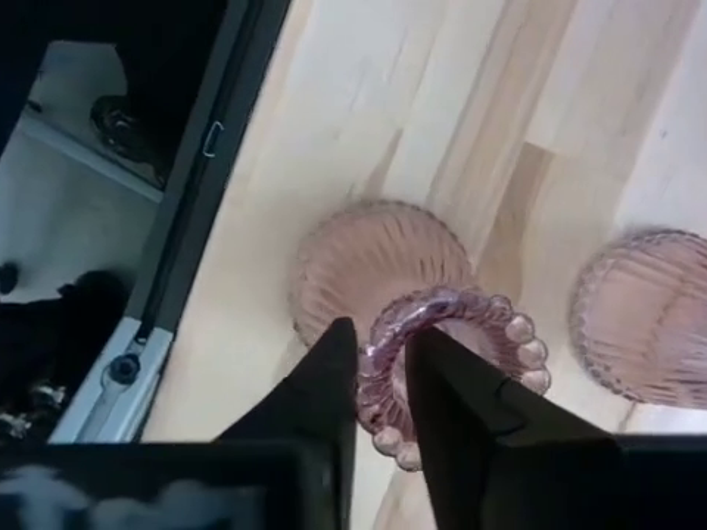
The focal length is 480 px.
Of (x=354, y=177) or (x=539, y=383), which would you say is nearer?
(x=539, y=383)

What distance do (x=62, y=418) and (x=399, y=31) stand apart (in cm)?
17.3

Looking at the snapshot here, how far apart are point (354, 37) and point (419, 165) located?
0.05 m

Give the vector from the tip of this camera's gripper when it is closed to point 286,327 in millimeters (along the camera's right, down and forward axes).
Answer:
(-33, 5, 67)

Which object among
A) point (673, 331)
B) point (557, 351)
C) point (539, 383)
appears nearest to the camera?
point (539, 383)

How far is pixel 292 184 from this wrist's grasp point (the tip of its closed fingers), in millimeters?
83

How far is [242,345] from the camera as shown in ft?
0.58

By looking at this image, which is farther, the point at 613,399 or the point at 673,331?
the point at 613,399

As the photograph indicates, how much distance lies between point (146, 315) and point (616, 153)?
0.596 ft

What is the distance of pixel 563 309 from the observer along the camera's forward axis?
0.18 metres

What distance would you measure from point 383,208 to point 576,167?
2.87 inches

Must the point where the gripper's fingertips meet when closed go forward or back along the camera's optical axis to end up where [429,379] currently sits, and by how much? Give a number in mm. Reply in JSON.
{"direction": "back", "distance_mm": 26}

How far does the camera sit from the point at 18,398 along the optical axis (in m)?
0.29

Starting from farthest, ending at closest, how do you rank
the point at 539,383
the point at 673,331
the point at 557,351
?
1. the point at 557,351
2. the point at 673,331
3. the point at 539,383

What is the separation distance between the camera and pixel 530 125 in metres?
0.17

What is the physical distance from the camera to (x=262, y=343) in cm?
17.7

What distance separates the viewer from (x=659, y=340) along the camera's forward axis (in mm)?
166

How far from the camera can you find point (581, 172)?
6.97 inches

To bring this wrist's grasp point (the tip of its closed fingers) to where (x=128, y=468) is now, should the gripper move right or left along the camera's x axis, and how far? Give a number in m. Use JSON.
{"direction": "left", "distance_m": 0.024}

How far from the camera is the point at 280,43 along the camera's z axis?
0.16 m

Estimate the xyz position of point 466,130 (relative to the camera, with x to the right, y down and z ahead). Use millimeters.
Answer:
(40, -48, 172)

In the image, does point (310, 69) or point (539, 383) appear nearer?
point (539, 383)

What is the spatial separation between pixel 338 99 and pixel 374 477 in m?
0.14

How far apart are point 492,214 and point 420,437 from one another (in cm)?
10.7

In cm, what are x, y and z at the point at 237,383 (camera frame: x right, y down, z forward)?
(-4.3, 4.4, 17.8)

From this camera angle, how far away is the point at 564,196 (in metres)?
0.18

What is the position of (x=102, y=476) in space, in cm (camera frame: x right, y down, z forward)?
(-1.8, 1.5, 3.3)
